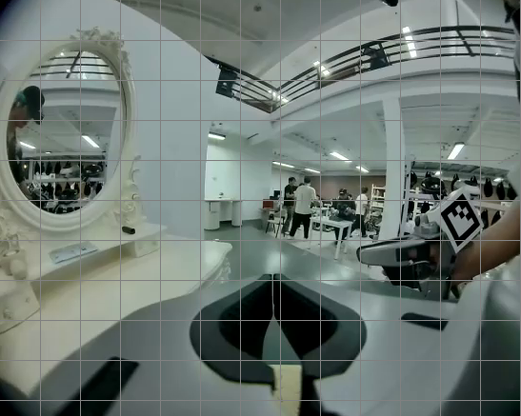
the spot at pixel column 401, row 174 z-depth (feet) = 4.0
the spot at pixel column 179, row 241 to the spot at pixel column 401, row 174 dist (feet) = 7.2
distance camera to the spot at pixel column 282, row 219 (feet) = 14.4
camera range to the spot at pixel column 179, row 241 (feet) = 2.3
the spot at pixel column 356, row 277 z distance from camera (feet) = 5.2
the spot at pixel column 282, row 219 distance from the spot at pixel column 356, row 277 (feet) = 9.6
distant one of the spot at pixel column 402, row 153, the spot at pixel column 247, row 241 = spot at pixel column 247, row 241
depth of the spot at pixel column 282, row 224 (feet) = 14.5
